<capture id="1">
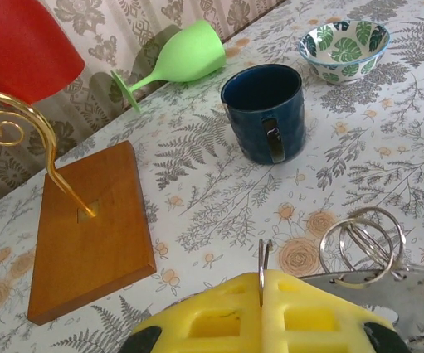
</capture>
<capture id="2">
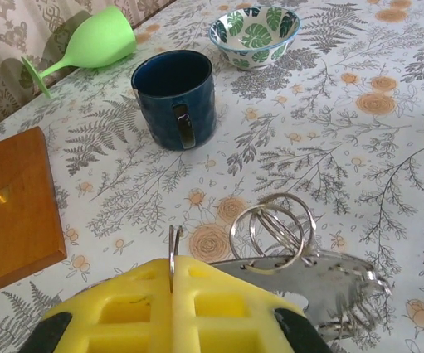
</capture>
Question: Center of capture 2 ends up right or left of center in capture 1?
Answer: Right.

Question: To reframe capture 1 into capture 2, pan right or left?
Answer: Right.

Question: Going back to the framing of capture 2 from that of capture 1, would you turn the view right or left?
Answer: Right.

